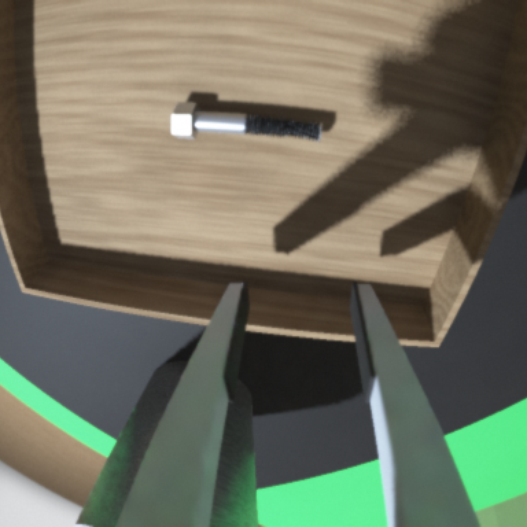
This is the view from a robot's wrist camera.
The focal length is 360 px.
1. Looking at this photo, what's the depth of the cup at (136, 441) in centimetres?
12.0
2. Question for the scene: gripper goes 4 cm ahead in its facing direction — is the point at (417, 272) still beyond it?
No
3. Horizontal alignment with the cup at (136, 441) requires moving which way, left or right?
left
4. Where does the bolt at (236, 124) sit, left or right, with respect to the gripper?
left
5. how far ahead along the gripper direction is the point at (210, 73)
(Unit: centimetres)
1.6
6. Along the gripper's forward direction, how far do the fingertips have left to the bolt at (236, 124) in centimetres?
0.8
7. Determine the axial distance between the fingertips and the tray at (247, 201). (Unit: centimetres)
1.7
